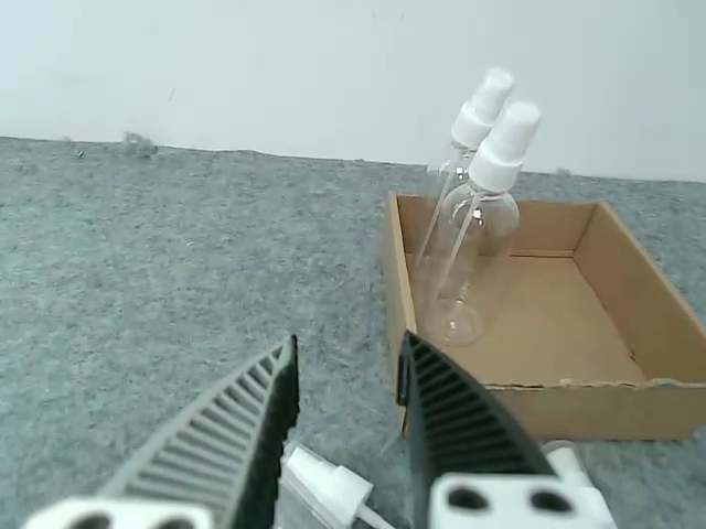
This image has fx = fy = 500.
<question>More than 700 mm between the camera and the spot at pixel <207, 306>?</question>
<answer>No</answer>
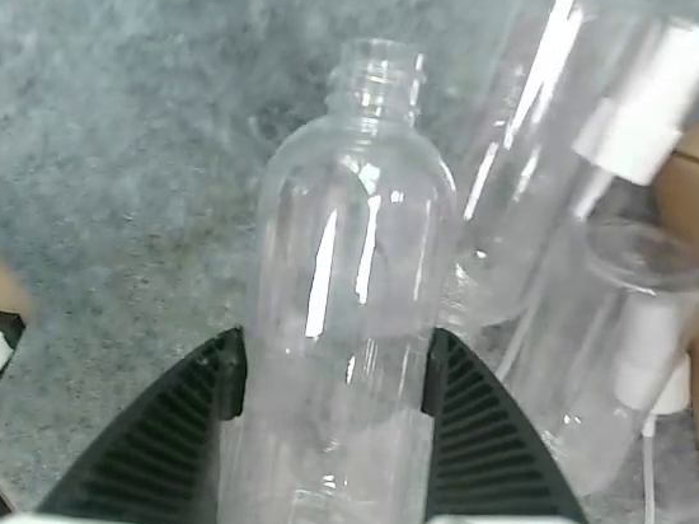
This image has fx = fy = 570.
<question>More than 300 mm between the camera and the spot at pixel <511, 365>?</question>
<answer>No</answer>
